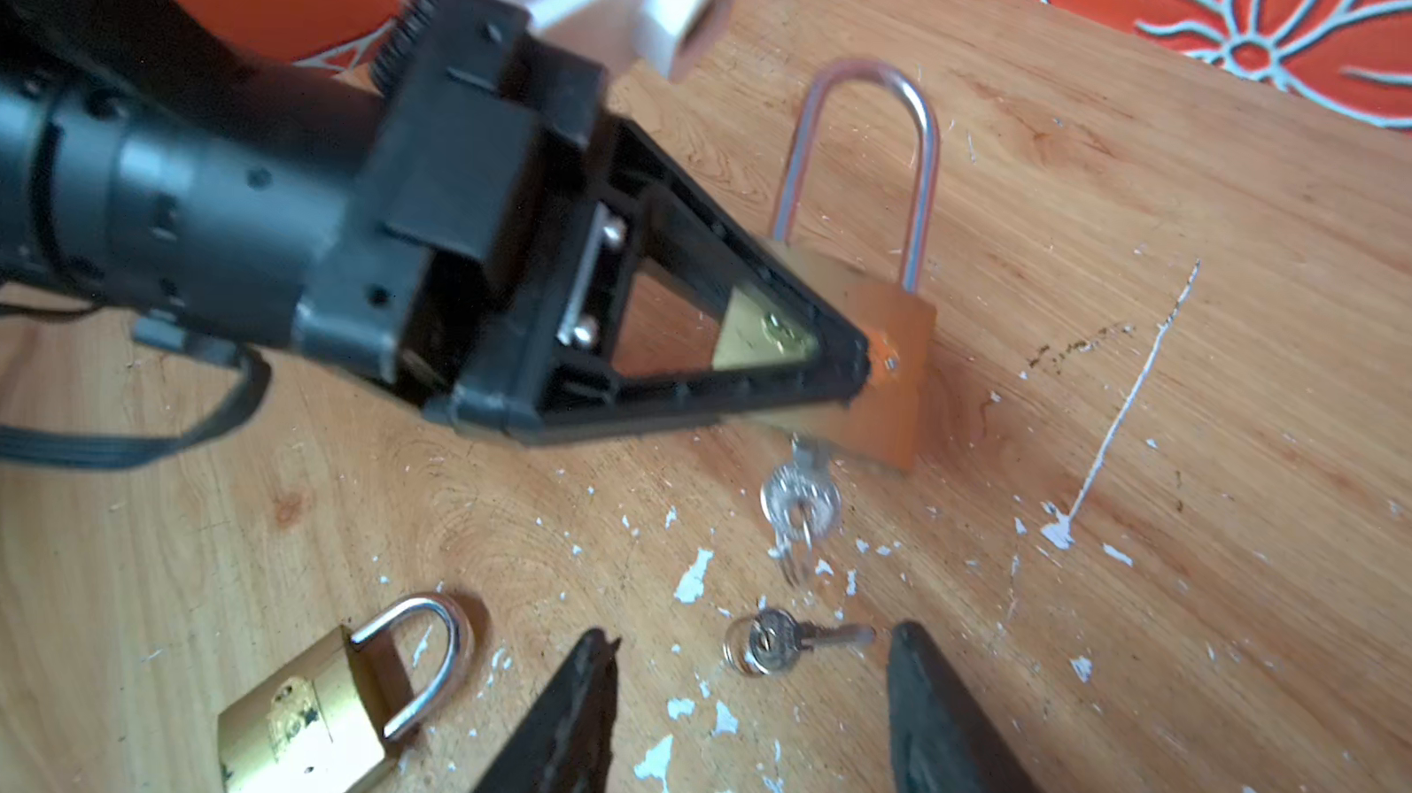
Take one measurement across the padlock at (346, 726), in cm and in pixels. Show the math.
Actual size: about 5.0 cm
Endpoints: (293, 659), (384, 773)
Apparent size = sqrt((384 - 293)^2 + (773 - 659)^2) = 146 px
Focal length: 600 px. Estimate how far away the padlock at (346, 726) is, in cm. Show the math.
Depth = focal length * actual size / apparent size = 600 * 5.0 / 146 = 20.5 cm
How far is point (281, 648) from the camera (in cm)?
21.9
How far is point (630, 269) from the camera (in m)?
0.132
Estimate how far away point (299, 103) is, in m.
0.114
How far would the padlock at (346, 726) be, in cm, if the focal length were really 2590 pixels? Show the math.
Depth = focal length * actual size / apparent size = 2590 * 5.0 / 146 = 88.7 cm
